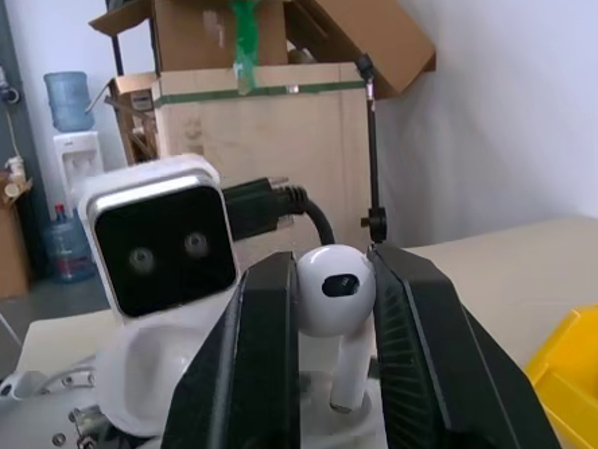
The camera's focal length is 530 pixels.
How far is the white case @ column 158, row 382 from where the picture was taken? 16.0 centimetres
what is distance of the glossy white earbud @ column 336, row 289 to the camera 9.5 centimetres
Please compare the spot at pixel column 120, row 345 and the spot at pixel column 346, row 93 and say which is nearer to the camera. the spot at pixel column 120, row 345
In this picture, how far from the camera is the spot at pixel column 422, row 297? 7.4 centimetres
